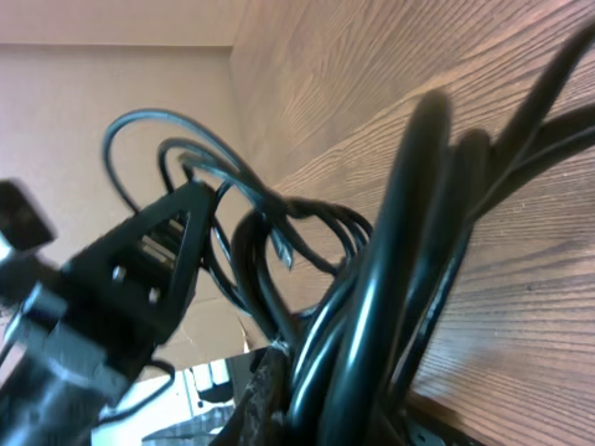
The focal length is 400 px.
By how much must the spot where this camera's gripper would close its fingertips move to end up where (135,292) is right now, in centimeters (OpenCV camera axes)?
(-9.2, 0.3, 12.5)

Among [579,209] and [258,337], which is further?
[258,337]

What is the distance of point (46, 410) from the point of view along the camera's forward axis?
0.735 feet

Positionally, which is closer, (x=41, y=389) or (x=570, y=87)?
(x=41, y=389)

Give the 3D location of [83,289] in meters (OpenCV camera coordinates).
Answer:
(-0.109, 0.034, 0.212)

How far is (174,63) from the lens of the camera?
1031mm

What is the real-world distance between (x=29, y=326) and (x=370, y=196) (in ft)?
1.315

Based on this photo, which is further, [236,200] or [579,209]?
[236,200]

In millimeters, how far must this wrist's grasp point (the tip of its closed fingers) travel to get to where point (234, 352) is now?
961

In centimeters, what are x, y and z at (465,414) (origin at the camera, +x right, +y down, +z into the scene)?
(17.8, 20.3, 41.5)

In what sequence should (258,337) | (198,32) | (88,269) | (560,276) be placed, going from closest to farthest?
(88,269) → (560,276) → (198,32) → (258,337)

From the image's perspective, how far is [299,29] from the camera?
2.064 feet

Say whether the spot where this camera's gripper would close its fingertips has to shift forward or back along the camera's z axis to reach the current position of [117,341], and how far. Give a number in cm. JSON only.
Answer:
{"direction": "forward", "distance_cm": 11.7}

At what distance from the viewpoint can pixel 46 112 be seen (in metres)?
0.932

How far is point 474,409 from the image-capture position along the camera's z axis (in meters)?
0.400

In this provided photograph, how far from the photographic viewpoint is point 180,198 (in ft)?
0.739

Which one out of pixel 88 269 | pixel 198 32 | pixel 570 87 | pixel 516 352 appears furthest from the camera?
pixel 198 32

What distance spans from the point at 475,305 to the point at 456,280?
30mm

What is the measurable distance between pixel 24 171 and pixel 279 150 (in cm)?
56.6

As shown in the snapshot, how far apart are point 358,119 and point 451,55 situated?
0.177 m

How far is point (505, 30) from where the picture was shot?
11.42 inches

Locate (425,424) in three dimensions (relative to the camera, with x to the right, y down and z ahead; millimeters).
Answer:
(149, 233, 456)

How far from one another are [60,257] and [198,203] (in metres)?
0.837

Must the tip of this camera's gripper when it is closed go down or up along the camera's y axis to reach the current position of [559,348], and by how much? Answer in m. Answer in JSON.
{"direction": "down", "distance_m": 0.062}

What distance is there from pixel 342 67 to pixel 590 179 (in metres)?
0.353

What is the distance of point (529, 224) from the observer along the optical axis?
0.300 meters

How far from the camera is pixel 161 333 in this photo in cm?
22.1
